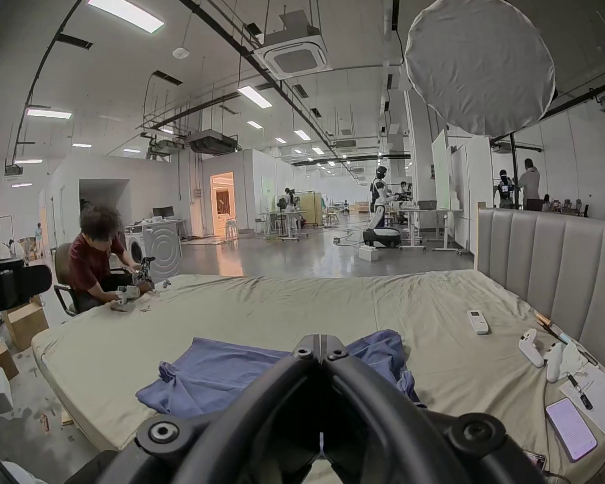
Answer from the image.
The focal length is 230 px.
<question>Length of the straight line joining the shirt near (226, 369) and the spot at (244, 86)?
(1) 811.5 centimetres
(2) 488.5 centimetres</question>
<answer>(2) 488.5 centimetres</answer>
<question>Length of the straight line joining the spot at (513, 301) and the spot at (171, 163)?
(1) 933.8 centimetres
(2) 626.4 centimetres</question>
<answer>(1) 933.8 centimetres</answer>
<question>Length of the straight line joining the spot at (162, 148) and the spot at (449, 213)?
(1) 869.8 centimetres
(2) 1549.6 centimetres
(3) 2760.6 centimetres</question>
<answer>(1) 869.8 centimetres</answer>
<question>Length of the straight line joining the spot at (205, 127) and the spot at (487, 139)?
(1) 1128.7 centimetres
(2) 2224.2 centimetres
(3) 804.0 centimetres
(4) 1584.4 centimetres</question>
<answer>(3) 804.0 centimetres</answer>
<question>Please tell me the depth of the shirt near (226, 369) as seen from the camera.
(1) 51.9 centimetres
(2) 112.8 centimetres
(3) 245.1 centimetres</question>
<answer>(1) 51.9 centimetres</answer>
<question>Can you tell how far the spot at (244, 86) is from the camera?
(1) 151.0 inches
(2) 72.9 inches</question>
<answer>(1) 151.0 inches</answer>
